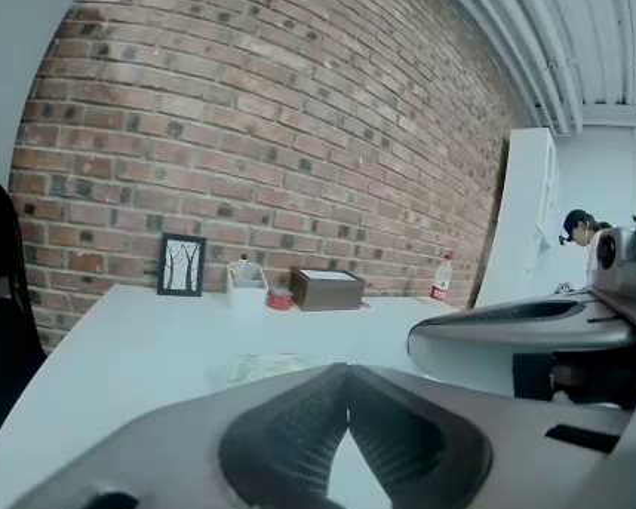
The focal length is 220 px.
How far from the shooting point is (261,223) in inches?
24.75

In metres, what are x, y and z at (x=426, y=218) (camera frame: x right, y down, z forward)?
(0.483, -0.162, 0.924)

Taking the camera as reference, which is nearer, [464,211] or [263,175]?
[263,175]

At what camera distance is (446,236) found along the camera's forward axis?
1.029m

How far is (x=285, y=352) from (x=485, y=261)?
153.4 cm

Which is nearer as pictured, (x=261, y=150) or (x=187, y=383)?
(x=187, y=383)

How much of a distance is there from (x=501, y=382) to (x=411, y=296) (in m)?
1.017

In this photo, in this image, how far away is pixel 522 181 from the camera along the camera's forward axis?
3.372 feet

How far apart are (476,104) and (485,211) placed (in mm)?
657

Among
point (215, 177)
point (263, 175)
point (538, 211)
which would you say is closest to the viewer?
point (215, 177)

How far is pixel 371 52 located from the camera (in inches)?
24.68

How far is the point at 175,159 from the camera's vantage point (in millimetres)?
494

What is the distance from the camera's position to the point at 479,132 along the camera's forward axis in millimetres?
996

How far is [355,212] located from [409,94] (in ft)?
1.818

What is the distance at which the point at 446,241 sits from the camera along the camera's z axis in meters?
1.033

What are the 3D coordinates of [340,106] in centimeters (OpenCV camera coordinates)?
(6.1, -47.5, 63.7)

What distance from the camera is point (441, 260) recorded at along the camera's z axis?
1045 millimetres

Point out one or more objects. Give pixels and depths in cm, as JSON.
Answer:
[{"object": "wipe pack", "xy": [258, 367], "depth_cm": 25.4}]
